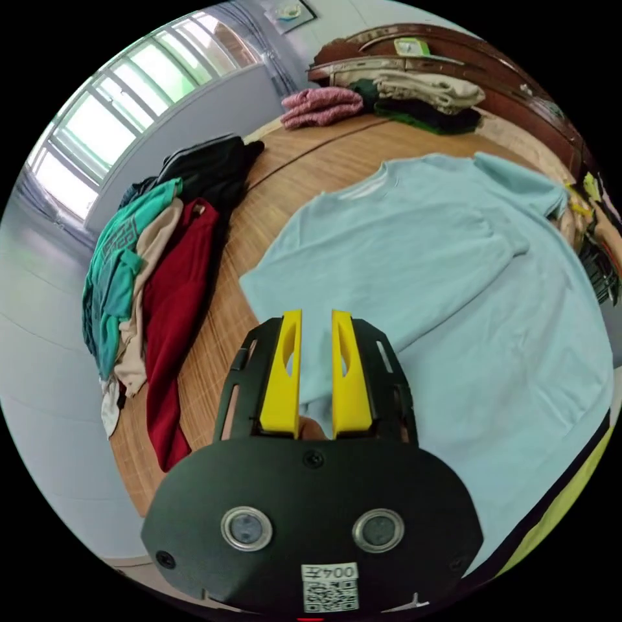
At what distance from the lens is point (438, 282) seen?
0.267 m

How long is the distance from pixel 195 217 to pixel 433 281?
2.238 feet

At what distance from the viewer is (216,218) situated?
1.536 ft

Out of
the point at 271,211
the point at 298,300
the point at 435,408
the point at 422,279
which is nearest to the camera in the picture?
the point at 435,408

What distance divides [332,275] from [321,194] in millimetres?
232

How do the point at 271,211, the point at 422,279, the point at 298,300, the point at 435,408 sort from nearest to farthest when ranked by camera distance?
the point at 435,408
the point at 422,279
the point at 298,300
the point at 271,211

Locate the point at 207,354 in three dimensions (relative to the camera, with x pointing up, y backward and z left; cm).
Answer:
(-9.2, -39.8, 25.7)

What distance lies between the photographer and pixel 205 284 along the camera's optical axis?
1.417 feet

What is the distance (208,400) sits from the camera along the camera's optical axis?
35.5 cm

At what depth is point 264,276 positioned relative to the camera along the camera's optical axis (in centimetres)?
38.2

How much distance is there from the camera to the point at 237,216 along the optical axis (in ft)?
1.799

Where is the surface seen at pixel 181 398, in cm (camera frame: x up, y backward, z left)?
(-22.2, -39.1, 35.7)

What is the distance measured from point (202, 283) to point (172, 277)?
0.117 m

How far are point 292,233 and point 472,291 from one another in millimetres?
390

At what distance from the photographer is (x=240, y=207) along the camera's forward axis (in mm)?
564

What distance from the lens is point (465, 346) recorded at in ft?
0.727

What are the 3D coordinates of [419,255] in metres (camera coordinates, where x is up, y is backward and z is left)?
(0.113, -0.294, -0.197)

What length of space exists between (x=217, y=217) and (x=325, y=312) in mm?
460

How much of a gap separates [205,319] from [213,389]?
0.187 m

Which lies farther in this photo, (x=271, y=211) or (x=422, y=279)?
(x=271, y=211)

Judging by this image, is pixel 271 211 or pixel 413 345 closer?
pixel 413 345

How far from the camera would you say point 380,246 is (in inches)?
12.86

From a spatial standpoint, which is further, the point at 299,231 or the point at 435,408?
the point at 299,231
